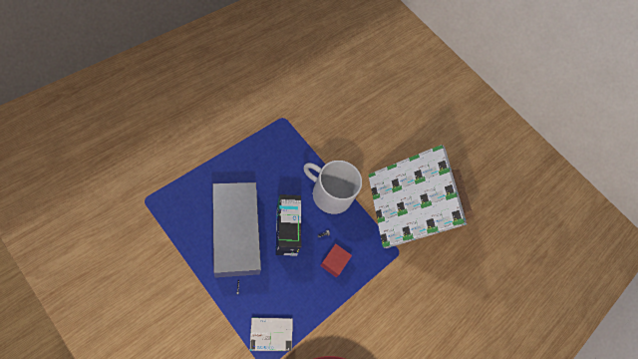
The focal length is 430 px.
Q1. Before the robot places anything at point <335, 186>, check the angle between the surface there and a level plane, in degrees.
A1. 0

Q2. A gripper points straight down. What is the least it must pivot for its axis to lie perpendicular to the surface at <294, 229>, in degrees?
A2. 0

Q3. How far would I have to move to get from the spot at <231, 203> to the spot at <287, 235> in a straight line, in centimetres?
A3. 12.6

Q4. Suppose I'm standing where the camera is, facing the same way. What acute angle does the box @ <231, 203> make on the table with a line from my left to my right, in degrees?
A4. 84

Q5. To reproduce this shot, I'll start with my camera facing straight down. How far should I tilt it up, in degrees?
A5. 27

